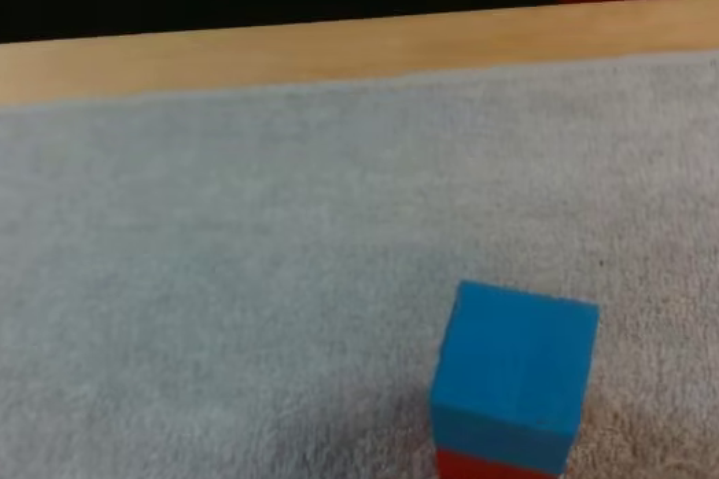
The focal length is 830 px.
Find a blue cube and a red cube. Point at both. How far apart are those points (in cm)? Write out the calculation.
Blue cube: pixel (515, 363), depth ≈ 23.0 cm
Red cube: pixel (496, 472), depth ≈ 27.0 cm
Gap across the image ≈ 3.7 cm
Depth gap = 27.0 − 23.0 = 4.0 cm
Total distance = √(gap across the image² + depth gap²) = √(3.7² + 4.0²) = 5.4 cm
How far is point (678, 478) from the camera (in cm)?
28.5
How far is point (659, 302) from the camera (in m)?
0.314
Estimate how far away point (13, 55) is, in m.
0.429
